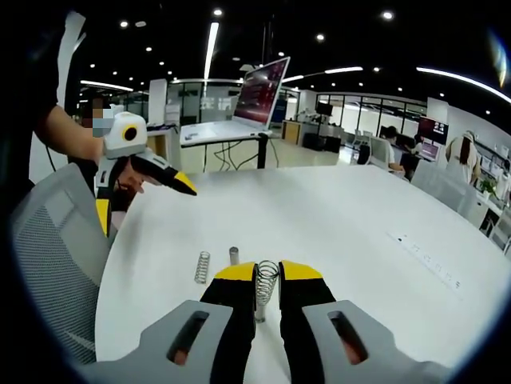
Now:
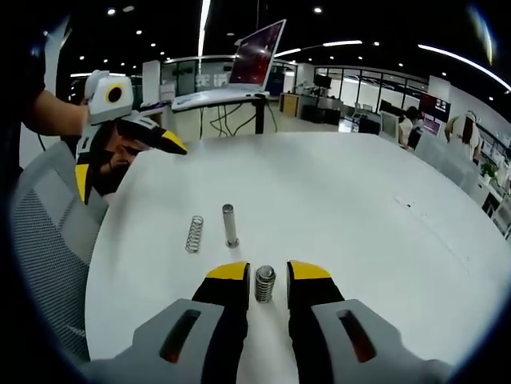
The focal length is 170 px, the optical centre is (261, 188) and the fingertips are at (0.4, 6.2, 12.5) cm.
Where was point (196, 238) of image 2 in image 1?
[203, 271]
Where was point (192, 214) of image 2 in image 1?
[199, 248]
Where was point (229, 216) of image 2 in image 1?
[235, 257]
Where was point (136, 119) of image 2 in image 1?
[150, 157]
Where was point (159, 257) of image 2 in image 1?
[169, 285]
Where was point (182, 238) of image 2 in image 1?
[190, 270]
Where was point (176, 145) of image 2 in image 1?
[188, 186]
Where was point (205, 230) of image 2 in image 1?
[211, 264]
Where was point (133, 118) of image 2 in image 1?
[147, 156]
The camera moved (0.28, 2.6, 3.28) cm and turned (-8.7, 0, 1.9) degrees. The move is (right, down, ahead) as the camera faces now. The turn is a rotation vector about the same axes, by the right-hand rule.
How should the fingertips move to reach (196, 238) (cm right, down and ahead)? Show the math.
Match in image 1: (203, 271)
Lens distortion: too large to triangulate
Depth ≈ 19.9 cm
Right of the camera ≈ -8.4 cm
Down from the camera ≈ 6.5 cm
From the fingertips = (right, down, depth) - fingertips = (-8.4, 6.5, 19.9) - (0.4, 6.2, 12.5) = (-8.8, 0.3, 7.4) cm
Would closing now pinch that exact spot? no
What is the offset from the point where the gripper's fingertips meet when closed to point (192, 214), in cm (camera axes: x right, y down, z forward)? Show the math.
Match in image 1: (199, 248)
Lens distortion: too large to triangulate
Depth ≈ 24.1 cm
Right of the camera ≈ -10.7 cm
Down from the camera ≈ 3.9 cm
From the fingertips = (right, down, depth) - fingertips = (-10.7, 3.9, 24.1) - (0.4, 6.2, 12.5) = (-11.1, -2.3, 11.6) cm
Would closing now pinch that exact spot? no
